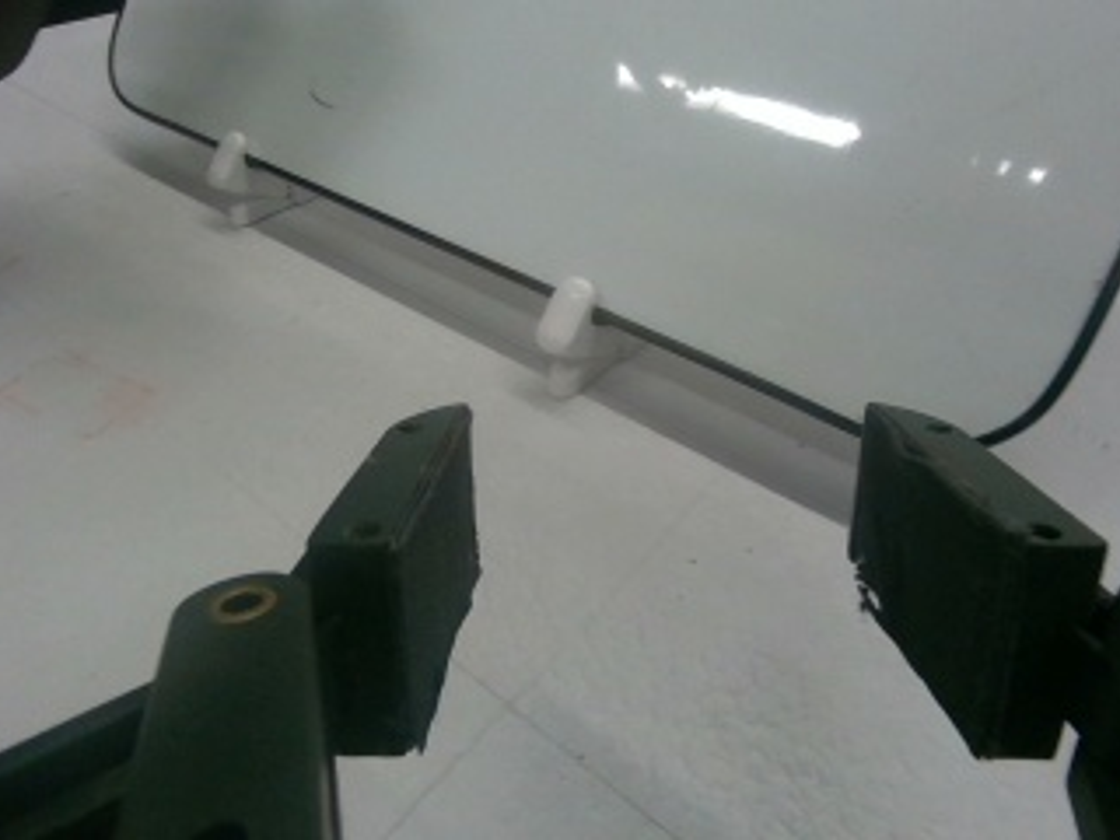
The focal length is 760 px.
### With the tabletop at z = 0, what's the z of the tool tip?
About 0.072 m.

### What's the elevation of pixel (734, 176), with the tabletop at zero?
About 0.063 m.

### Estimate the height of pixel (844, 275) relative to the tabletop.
About 0.053 m.

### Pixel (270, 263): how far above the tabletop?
About 0.000 m.

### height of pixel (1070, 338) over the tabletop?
About 0.055 m.

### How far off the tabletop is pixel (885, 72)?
About 0.090 m.

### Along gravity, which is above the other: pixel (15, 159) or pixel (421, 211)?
Pixel (421, 211).

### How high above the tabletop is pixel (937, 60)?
About 0.094 m.

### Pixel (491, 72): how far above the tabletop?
About 0.069 m.

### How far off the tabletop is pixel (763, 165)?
About 0.067 m.

